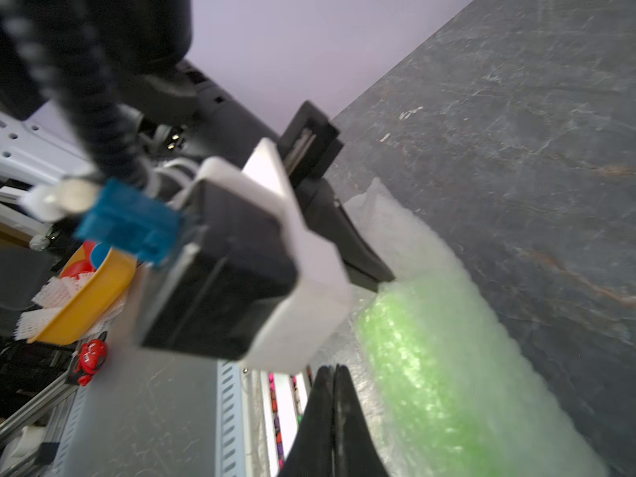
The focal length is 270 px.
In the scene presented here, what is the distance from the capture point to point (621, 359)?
0.17 m

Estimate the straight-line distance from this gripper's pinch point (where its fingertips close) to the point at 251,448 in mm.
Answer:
265

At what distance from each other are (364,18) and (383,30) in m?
0.05

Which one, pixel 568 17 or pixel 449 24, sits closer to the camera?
pixel 568 17

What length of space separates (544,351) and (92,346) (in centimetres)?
72.5

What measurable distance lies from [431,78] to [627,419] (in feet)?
1.48

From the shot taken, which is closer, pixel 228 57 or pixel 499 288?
pixel 499 288

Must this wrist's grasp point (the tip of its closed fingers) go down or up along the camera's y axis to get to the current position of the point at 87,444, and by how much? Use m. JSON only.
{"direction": "down", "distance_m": 0.263}

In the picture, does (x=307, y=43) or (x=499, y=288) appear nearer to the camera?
(x=499, y=288)

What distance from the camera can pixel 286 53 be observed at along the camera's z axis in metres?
0.50

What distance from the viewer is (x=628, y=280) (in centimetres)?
18.7

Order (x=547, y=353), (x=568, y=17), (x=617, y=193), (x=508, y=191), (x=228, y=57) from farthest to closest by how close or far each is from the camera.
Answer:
(x=228, y=57), (x=568, y=17), (x=508, y=191), (x=617, y=193), (x=547, y=353)

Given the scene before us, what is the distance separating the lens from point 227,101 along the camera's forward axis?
143mm

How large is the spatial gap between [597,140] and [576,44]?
6.16 inches

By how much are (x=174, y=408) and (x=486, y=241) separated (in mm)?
446

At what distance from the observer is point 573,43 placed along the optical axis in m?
0.31

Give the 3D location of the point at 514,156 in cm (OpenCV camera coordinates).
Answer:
(21.9, -8.5, 28.5)

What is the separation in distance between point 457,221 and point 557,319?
0.12 metres

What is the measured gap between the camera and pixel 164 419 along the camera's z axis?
0.39 m

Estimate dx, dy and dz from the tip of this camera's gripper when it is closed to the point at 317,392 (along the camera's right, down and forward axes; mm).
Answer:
(-5, -6, -16)

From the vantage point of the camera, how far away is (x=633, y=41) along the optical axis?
0.890 ft

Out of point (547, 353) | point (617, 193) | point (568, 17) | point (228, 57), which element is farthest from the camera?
point (228, 57)

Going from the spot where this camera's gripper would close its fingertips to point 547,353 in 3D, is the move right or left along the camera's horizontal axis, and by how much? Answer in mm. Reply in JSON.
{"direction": "right", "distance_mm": 166}

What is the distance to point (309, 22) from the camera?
1.564ft

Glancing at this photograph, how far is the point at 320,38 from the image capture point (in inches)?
19.53

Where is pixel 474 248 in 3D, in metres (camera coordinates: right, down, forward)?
(0.157, 0.009, 0.261)

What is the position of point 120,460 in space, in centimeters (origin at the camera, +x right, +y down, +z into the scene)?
(-27.8, 29.2, 39.7)
